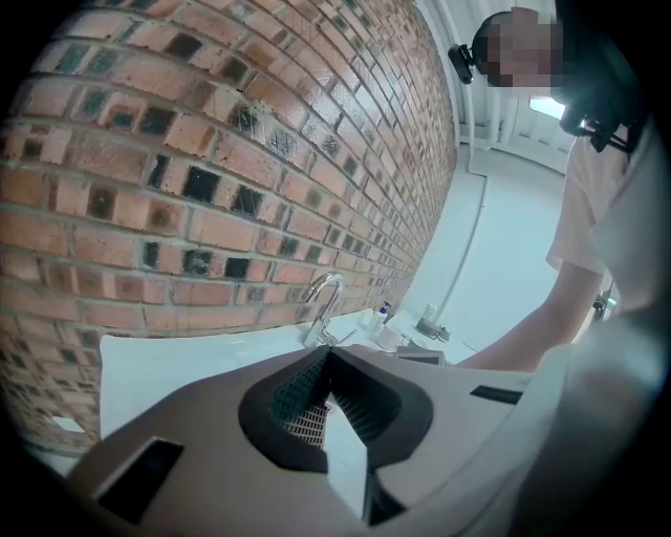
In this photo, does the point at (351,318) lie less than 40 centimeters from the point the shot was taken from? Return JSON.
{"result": false}
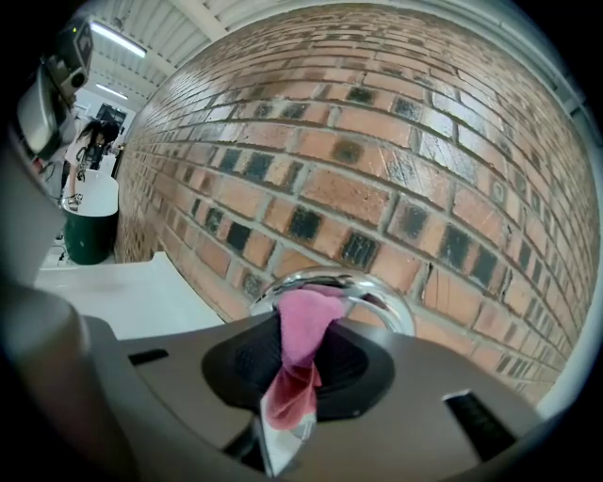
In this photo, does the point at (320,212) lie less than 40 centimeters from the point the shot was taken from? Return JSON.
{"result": true}
